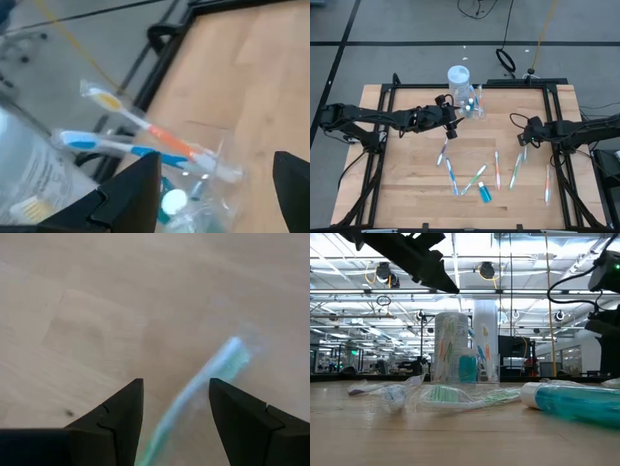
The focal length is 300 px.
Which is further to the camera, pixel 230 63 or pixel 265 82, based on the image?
pixel 230 63

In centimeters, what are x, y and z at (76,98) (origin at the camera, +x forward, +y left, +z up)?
(233.7, 57.9, 13.8)

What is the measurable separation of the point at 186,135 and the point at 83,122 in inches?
68.84

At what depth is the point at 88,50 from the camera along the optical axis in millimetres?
2790

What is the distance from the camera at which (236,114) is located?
0.399m

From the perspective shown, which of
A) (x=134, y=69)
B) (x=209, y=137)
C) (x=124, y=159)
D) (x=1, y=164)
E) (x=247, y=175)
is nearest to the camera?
(x=1, y=164)

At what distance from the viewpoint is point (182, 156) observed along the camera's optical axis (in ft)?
0.992

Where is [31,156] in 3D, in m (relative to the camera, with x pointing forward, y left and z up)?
(0.225, 0.087, -0.029)

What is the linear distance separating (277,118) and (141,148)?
0.180 m

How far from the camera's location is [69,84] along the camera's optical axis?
2.534 m

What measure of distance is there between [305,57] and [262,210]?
229mm

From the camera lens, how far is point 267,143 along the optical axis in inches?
13.67

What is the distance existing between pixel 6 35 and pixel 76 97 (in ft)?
5.907

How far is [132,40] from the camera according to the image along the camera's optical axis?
2.521 metres

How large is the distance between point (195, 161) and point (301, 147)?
0.125 metres

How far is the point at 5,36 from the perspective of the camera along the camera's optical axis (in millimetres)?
3533

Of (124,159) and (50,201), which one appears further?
(124,159)

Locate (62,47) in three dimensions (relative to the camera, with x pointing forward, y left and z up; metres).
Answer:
(3.088, 0.915, 0.682)

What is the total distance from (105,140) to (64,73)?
256.5cm

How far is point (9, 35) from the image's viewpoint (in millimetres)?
3530

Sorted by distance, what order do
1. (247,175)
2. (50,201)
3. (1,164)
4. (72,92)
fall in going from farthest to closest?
(72,92) > (247,175) > (50,201) > (1,164)

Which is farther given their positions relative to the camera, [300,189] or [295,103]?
[295,103]

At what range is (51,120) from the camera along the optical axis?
2295 millimetres
